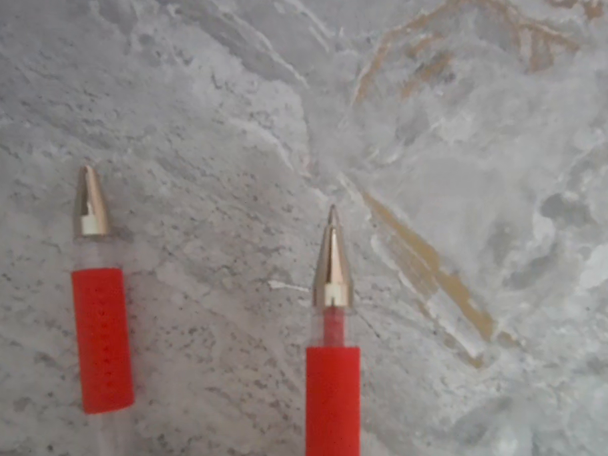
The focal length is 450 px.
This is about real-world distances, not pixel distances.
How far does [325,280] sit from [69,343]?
0.061 metres

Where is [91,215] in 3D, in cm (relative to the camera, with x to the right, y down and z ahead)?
(-4.7, -0.2, 10.5)

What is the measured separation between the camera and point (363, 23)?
4.90 inches

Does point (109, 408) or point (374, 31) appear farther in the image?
point (374, 31)

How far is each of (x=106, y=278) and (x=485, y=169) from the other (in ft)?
0.320

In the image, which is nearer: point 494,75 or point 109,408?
point 109,408

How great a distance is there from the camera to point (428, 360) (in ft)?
0.366

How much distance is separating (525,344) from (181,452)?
92 mm

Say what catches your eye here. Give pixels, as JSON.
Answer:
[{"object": "red pen", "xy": [332, 428]}]

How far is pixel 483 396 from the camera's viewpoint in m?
0.111

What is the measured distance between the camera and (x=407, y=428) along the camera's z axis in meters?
0.108

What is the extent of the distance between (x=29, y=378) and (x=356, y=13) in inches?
4.56

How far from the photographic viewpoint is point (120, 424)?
0.104 metres

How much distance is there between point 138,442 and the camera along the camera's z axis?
0.103 metres

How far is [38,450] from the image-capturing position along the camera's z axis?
4.01 inches

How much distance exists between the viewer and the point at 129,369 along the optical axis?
0.338ft

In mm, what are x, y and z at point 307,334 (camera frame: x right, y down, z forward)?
(1, 25, 110)

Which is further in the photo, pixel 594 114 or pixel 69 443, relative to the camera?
pixel 594 114
